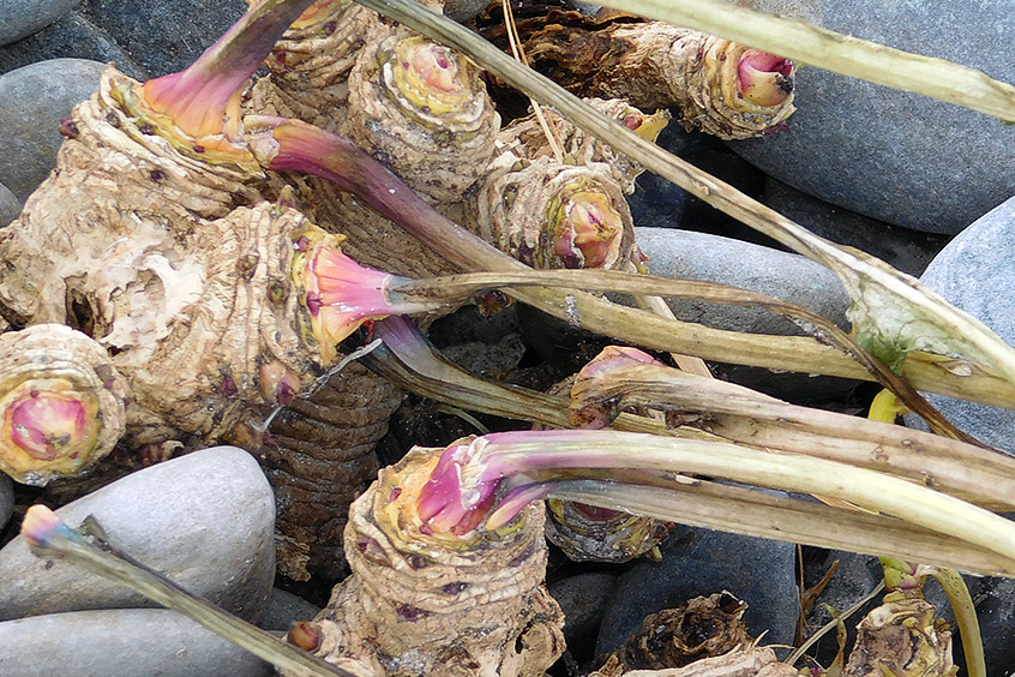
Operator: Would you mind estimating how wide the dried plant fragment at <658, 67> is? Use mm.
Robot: 25 millimeters
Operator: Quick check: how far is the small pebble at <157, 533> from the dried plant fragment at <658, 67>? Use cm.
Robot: 21.7 centimeters
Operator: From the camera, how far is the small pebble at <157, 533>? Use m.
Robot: 0.364 meters
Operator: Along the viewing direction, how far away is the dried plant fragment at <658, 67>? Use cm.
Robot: 49.4 centimeters
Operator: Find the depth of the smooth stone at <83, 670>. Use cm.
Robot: 36.3 centimeters
